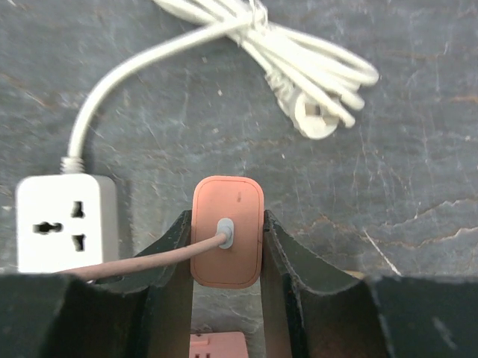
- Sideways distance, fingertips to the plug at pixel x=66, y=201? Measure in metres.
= 0.095 to the left
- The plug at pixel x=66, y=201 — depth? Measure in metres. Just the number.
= 0.189
